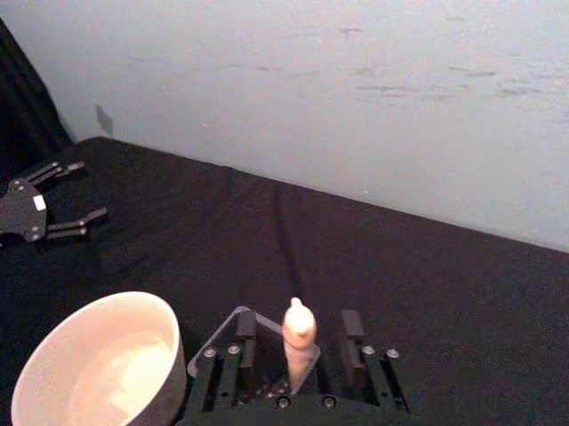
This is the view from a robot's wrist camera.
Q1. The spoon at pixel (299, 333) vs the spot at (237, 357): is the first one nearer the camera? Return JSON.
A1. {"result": false}

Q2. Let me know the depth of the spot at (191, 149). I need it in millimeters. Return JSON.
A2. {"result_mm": 649}

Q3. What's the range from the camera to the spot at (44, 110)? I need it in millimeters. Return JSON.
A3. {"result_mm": 852}

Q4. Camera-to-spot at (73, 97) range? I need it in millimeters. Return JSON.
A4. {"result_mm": 785}

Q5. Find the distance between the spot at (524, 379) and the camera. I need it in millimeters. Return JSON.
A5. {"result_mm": 280}

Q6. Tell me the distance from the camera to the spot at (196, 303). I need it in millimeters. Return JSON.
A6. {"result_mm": 392}

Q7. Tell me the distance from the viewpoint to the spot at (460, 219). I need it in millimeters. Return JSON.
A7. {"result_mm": 421}

